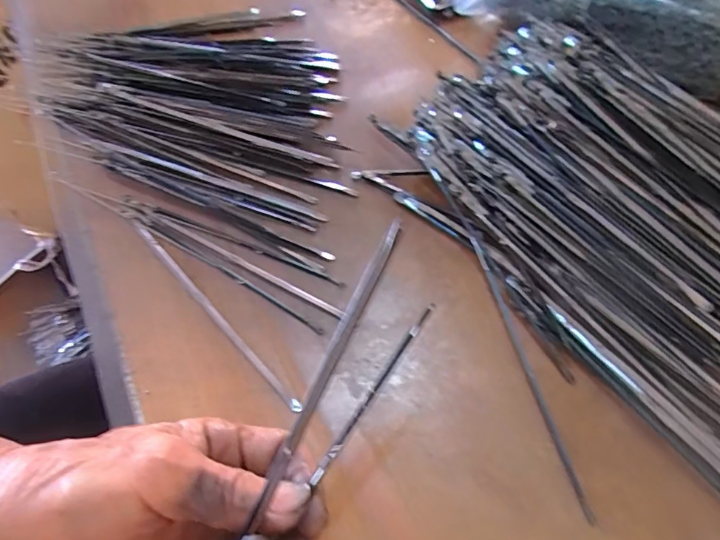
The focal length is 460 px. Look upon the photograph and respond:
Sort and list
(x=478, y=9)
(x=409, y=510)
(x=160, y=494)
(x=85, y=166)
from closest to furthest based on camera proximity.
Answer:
1. (x=160, y=494)
2. (x=409, y=510)
3. (x=85, y=166)
4. (x=478, y=9)

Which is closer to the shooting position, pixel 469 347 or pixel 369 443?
pixel 369 443

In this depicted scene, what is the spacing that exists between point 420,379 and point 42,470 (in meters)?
0.180

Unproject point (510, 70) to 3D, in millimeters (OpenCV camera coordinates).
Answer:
(107, -142, 330)

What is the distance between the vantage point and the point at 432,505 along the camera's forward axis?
0.777 ft

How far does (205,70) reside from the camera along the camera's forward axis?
37.7cm

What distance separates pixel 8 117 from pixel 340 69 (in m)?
0.623

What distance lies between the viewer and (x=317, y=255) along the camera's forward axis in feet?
1.003

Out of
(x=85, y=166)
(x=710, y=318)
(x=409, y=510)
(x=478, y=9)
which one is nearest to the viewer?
(x=409, y=510)

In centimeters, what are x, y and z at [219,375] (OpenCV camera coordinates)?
(-8.2, 6.2, 27.2)

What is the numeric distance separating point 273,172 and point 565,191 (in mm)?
199

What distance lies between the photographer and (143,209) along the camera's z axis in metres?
0.327

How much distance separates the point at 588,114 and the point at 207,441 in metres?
0.288

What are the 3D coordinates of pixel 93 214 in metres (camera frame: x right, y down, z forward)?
(-0.188, -0.039, 0.327)

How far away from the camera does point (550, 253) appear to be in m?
0.283

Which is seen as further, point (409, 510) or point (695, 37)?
point (695, 37)

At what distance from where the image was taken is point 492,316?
0.287m

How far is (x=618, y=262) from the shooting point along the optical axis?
27.4 cm

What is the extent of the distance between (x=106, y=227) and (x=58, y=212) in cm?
4.4

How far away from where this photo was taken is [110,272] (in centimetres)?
30.2

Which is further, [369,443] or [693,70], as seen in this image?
[693,70]

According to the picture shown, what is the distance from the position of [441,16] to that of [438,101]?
0.441 ft

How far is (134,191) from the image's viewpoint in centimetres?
33.3
